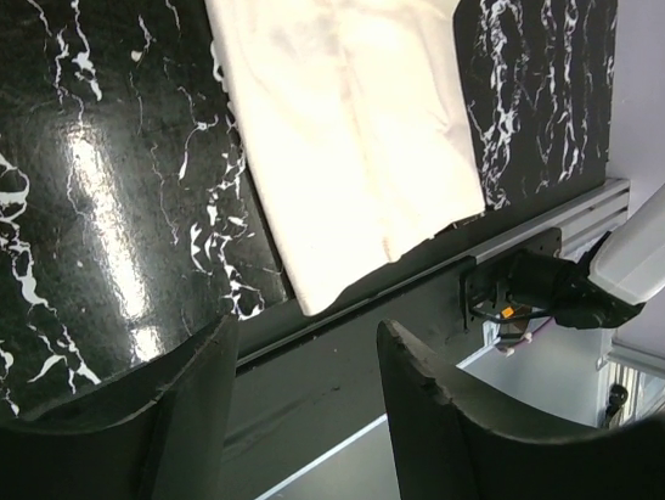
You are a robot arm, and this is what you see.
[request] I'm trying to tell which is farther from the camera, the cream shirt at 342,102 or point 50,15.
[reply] The cream shirt at 342,102
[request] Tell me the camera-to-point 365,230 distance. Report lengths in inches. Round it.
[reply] 16 inches
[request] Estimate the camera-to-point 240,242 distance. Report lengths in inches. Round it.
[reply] 14 inches
